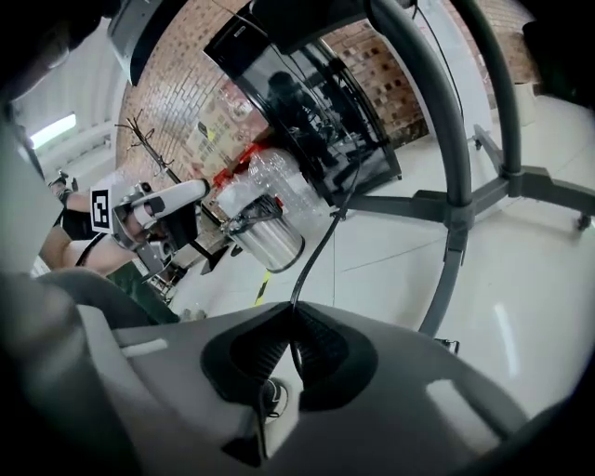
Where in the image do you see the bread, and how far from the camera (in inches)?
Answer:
This photo doesn't show any bread.
Give the pixel coordinates of a black bag.
Answer:
(254, 213)
